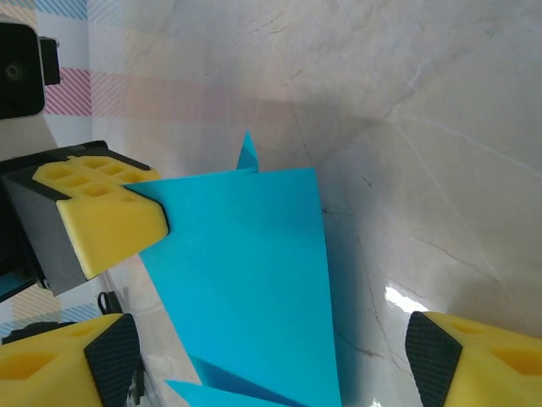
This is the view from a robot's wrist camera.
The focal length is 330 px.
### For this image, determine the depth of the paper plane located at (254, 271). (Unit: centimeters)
13cm.

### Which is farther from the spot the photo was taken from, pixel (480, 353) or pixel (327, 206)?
Pixel (327, 206).

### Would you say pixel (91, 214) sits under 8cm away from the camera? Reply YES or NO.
NO.

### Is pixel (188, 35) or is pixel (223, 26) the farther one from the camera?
Pixel (188, 35).

